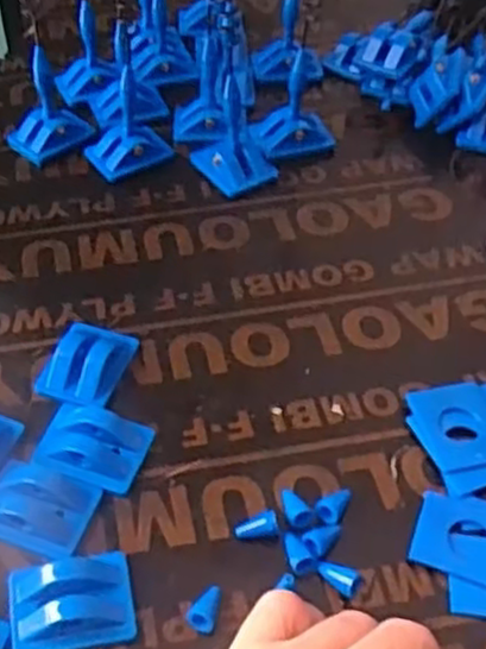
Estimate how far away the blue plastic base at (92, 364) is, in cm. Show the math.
Opposite edges: (107, 329), (65, 402)
Physical span ≈ 3.9 cm
Span in the image = √((107 − 65)² + (402 − 329)²) = 84 px
Focal length ≈ 850 px
Depth = focal length × physical span ÷ span in the image = 850 × 3.9 ÷ 84 = 39.5 cm
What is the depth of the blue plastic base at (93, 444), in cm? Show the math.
Opposite edges: (48, 425), (142, 465)
Physical span ≈ 4.3 cm
Span in the image = √((142 − 48)² + (465 − 425)²) = 102 px
Depth = focal length × physical span ÷ span in the image = 850 × 4.3 ÷ 102 = 35.8 cm
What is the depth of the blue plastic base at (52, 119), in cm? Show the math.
Opposite edges: (33, 47), (92, 136)
Physical span ≈ 6.4 cm
Span in the image = √((92 − 33)² + (136 − 47)²) = 107 px
Depth = focal length × physical span ÷ span in the image = 850 × 6.4 ÷ 107 = 50.8 cm
